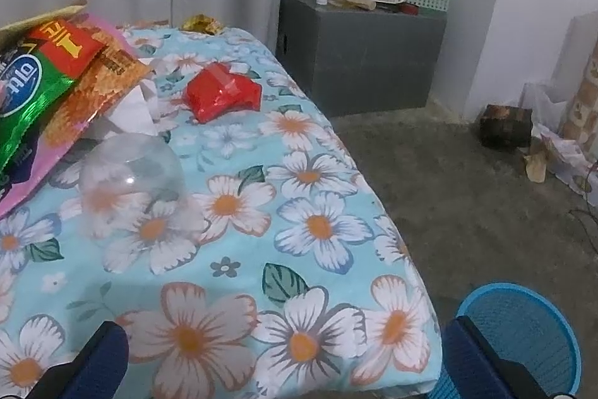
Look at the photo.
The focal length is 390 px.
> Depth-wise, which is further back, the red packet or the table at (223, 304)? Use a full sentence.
Checking the red packet against the table, the farther from the camera turns out to be the red packet.
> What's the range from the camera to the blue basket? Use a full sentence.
From the lens, the blue basket is about 58.7 centimeters away.
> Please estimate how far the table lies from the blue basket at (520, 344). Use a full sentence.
The actual distance between the table and the blue basket is close to 63.9 centimeters.
